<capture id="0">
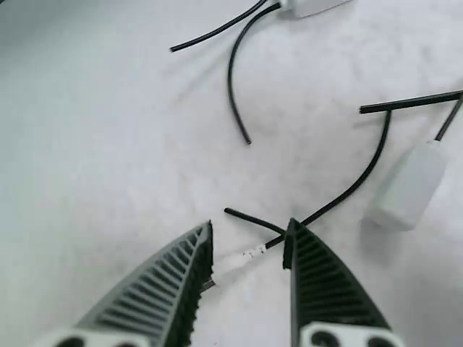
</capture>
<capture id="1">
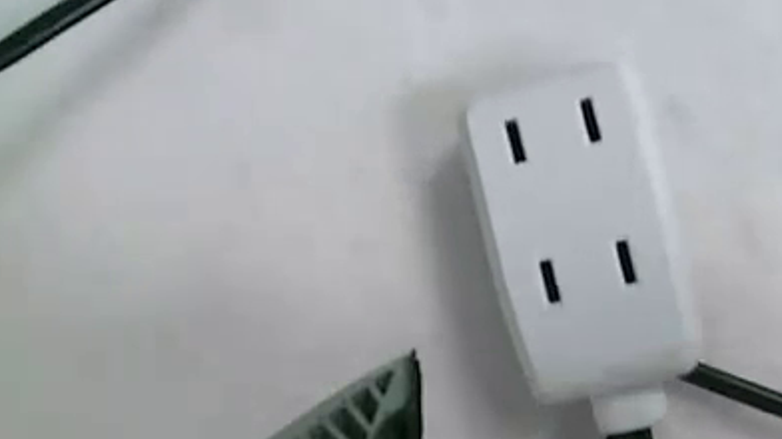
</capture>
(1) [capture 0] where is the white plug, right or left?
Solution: right
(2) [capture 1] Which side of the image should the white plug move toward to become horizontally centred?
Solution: left
